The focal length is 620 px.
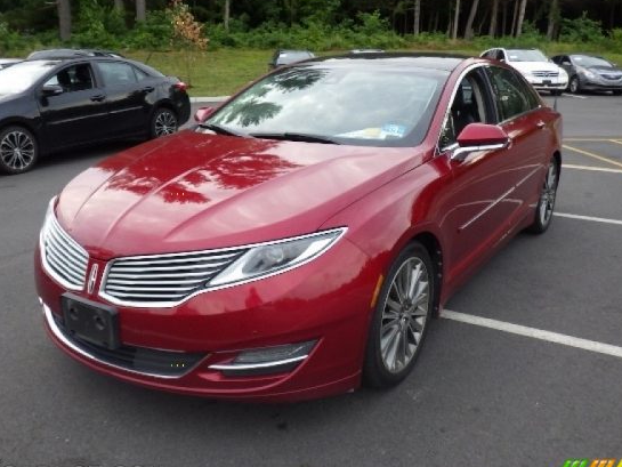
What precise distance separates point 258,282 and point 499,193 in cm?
236

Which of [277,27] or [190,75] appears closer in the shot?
[190,75]

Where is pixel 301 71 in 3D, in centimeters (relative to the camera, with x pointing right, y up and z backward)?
(-6, 114, -440)

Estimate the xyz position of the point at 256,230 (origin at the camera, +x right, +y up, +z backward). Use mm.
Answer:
(-224, 14, -2536)

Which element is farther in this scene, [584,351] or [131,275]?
[584,351]

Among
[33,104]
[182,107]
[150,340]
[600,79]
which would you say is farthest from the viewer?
[600,79]

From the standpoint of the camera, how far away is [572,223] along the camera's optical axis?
6071 millimetres

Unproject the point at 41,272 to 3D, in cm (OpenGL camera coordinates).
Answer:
(-128, -18, -294)

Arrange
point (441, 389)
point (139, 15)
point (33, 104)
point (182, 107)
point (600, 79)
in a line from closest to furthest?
point (441, 389)
point (33, 104)
point (182, 107)
point (600, 79)
point (139, 15)

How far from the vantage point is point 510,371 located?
3294mm

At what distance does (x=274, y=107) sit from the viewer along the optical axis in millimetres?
4057

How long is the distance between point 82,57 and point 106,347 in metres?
7.66

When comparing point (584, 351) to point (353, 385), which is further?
point (584, 351)

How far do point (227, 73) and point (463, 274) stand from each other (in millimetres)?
22945

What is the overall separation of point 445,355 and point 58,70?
7.30 metres

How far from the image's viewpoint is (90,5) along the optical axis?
3968 cm

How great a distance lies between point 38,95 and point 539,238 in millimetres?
6496

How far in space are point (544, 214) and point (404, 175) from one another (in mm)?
3047

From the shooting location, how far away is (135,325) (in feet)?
8.19

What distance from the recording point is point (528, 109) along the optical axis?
5.12 m

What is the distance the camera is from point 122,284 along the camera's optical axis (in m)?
2.53

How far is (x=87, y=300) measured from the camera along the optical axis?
2.60 meters

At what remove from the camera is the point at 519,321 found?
3.89m
